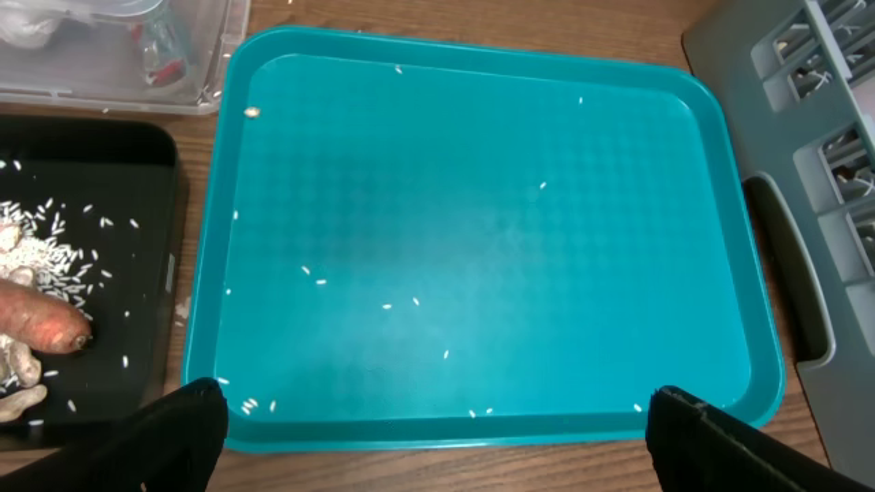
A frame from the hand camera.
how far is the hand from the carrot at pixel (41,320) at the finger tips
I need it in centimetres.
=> 26.3
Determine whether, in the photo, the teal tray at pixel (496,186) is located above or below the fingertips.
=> above
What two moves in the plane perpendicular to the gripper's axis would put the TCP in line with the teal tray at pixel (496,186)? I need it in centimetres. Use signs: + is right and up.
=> (+4.5, -3.7)
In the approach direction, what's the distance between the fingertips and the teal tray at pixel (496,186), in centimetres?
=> 26.0
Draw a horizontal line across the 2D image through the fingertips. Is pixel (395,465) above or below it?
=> below
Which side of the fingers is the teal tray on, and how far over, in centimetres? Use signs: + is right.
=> +4.5
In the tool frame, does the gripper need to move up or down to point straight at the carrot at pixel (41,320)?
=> down
